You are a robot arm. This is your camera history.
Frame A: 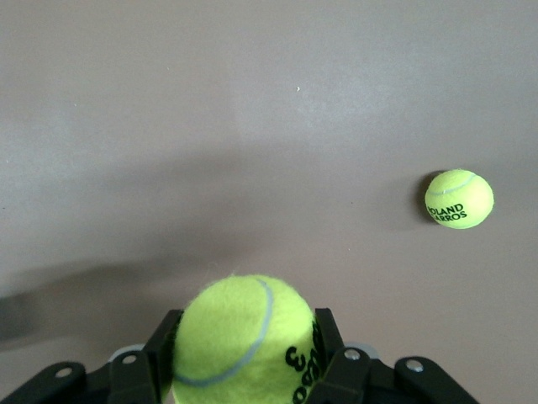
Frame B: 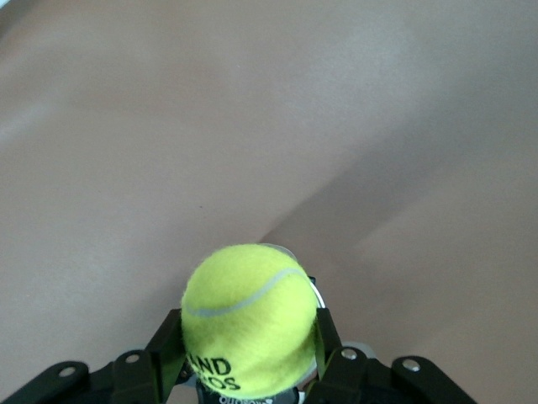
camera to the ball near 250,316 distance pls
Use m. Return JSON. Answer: {"answer_m": 0.128}
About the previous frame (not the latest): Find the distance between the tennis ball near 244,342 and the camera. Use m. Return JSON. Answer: {"answer_m": 0.115}
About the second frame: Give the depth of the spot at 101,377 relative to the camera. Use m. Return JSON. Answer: {"answer_m": 0.109}
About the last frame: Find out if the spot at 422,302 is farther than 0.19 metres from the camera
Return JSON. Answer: {"answer": true}
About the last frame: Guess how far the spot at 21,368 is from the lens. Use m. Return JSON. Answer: {"answer_m": 0.397}
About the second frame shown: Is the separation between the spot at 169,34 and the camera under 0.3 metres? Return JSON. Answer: {"answer": false}
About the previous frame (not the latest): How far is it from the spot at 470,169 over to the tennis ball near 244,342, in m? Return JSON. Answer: {"answer_m": 0.392}
